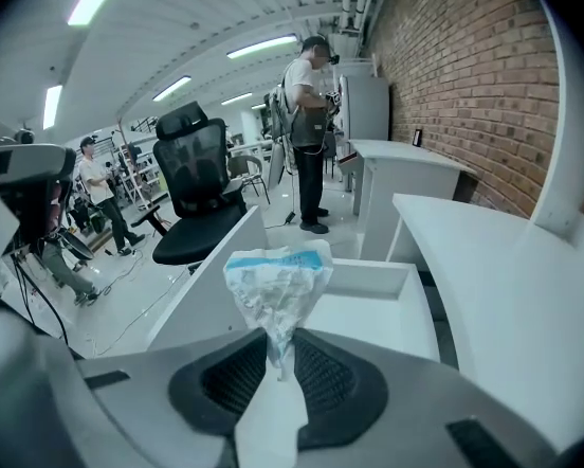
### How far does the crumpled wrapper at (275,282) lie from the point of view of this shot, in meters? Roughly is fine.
Its depth is about 0.11 meters.

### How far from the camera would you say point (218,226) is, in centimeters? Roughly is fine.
The depth is 86 centimeters.

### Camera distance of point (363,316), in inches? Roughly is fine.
Roughly 11 inches.

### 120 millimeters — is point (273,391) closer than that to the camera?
no

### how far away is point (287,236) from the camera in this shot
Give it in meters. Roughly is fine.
It's roughly 1.53 meters from the lens.

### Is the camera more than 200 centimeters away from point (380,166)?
no

